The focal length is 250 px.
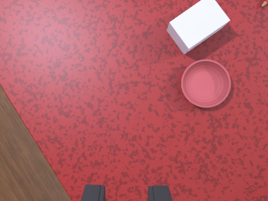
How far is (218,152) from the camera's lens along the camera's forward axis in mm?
413

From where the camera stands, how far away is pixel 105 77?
420mm

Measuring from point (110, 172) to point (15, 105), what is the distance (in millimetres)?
203

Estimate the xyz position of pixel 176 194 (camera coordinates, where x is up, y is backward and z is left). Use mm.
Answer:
(-153, -414, -70)

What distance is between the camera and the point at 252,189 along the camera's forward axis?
1.346ft

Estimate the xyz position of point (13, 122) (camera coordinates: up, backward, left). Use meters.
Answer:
(-0.077, -0.841, 0.419)

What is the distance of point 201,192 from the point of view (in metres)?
0.413

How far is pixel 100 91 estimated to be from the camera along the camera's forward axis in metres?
0.420

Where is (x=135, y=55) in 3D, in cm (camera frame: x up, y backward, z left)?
(7.7, -41.9, -0.3)

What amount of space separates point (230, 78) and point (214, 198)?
0.640 ft

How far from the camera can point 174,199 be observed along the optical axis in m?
0.414

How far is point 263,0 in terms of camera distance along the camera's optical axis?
0.413m

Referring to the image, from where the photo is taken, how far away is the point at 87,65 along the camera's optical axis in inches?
16.59

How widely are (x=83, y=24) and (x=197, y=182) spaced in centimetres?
32.9

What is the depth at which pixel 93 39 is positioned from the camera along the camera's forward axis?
42.2 centimetres

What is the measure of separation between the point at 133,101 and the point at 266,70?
22.2 centimetres
